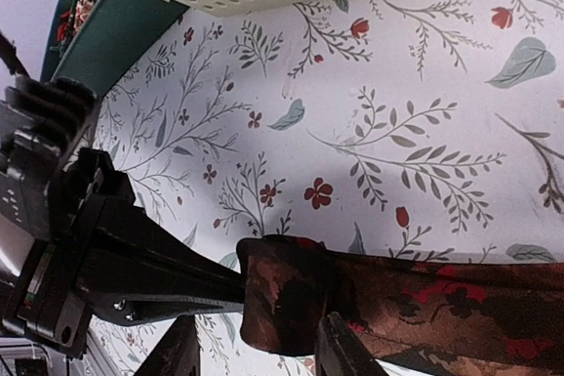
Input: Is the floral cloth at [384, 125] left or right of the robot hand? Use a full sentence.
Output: The floral cloth at [384, 125] is positioned to the gripper's right.
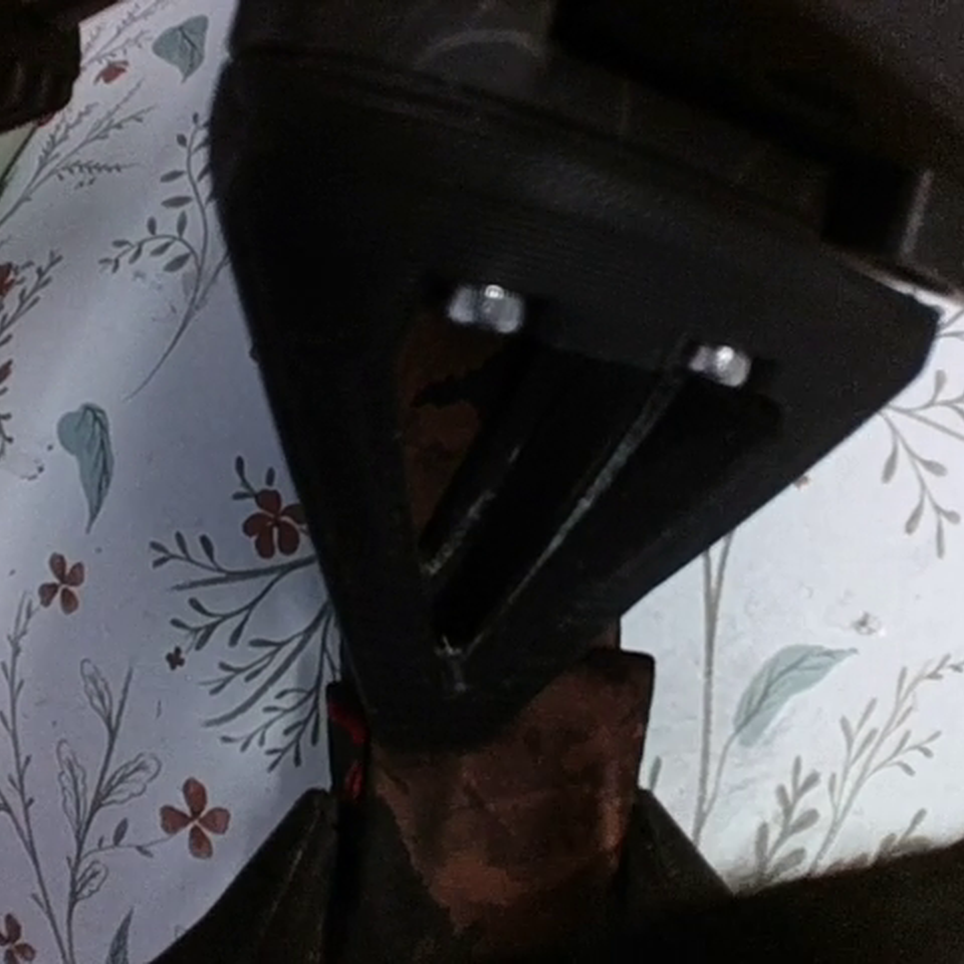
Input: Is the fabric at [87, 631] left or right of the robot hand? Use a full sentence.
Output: The fabric at [87, 631] is positioned to the gripper's left.
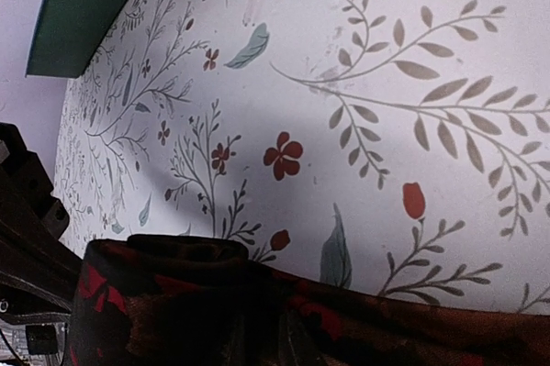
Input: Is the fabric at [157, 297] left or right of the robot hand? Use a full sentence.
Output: The fabric at [157, 297] is positioned to the gripper's left.
